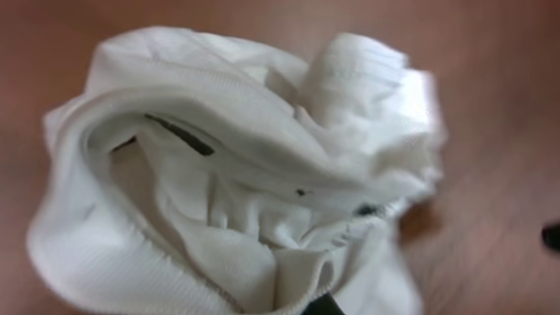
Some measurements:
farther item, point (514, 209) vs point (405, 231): Point (514, 209).
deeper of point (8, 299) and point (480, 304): Point (480, 304).
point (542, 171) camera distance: 13.6 in.
